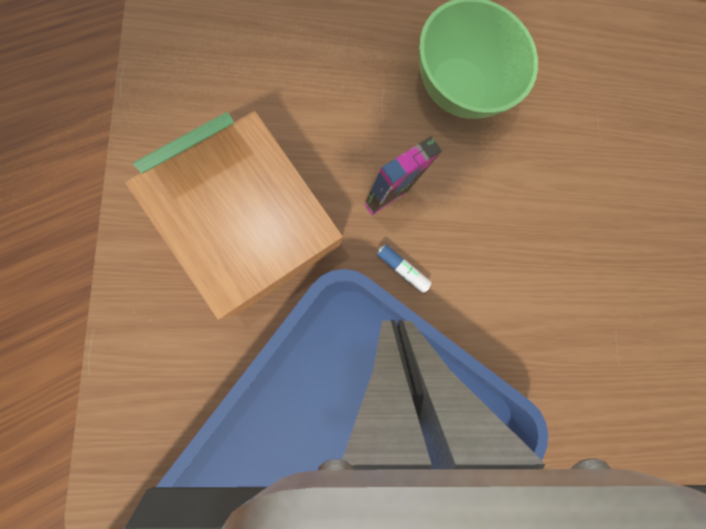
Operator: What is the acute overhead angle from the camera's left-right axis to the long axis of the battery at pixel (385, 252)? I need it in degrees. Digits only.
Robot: 39
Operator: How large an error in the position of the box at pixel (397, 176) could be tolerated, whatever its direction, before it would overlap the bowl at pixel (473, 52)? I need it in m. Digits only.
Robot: 0.053
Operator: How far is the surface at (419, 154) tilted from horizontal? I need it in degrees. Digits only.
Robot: 1
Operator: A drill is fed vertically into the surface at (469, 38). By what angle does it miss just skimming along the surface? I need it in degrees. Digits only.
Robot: 38
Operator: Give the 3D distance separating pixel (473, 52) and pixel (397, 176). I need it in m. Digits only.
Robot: 0.166
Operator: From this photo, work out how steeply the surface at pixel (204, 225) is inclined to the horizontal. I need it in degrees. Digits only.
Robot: 0
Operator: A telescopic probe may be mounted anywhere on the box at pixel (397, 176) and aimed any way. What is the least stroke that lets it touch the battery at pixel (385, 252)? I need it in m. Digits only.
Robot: 0.024
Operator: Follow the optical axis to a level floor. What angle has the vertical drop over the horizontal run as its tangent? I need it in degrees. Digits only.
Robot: 81
